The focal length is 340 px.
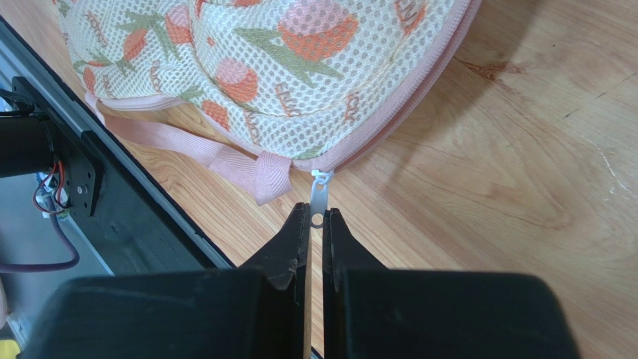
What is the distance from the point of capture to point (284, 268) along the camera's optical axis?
8.3cm

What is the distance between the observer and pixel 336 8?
0.124m

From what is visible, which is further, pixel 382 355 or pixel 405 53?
pixel 405 53

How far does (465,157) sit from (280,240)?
3.86 inches

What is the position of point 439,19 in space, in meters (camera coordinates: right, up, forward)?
(0.045, 0.060, 0.127)

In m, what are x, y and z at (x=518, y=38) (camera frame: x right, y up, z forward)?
(0.080, 0.057, 0.136)

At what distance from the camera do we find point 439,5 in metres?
0.126

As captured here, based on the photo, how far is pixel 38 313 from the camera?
0.570m

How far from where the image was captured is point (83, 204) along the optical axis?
36.9cm

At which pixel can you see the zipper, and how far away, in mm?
[399,107], 136 mm

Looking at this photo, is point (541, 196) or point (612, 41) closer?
point (612, 41)

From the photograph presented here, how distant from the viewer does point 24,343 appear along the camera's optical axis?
0.660 metres

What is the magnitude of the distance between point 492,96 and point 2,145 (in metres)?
0.431

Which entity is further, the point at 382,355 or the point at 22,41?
the point at 22,41

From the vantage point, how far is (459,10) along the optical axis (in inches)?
4.88

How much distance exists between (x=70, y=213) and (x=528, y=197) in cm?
46.6

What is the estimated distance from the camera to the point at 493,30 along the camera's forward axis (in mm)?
140
